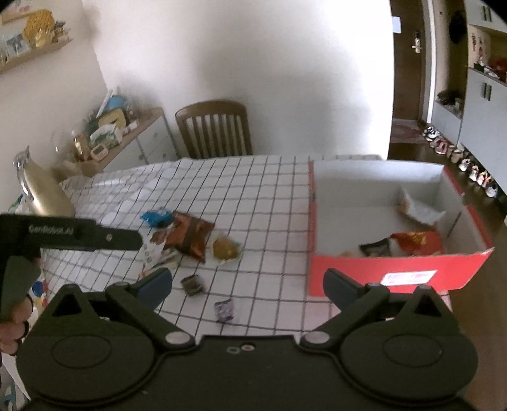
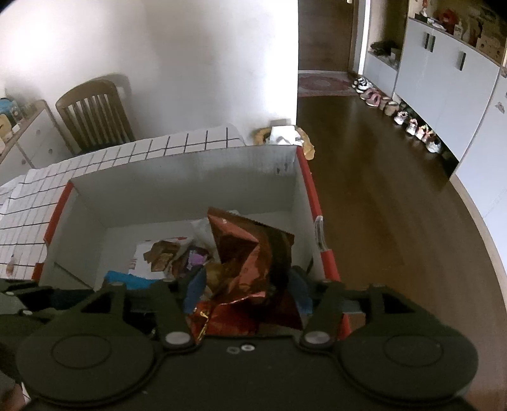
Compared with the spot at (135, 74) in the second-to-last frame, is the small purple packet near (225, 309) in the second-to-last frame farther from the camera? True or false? False
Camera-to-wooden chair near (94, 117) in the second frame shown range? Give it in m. Approximately 0.906 m.
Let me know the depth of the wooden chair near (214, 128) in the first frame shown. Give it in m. Depth: 1.224 m.
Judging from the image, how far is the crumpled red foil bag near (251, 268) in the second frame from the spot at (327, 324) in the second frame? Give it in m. Best guess: 0.092 m.
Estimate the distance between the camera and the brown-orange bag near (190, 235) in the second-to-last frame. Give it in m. Looks like 0.407 m.
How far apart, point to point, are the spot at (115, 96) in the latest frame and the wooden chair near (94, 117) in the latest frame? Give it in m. 0.252 m or so.
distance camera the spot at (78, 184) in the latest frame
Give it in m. Roughly 0.233 m.
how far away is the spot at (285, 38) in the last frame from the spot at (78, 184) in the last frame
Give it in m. Estimated: 0.946 m.
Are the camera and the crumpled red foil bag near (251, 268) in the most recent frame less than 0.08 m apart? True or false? False
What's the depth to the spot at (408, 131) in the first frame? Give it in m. 2.116 m or so.
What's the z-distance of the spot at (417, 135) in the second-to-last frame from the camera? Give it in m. I'd say 2.021 m.
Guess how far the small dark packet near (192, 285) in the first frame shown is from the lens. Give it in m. 0.354 m or so.
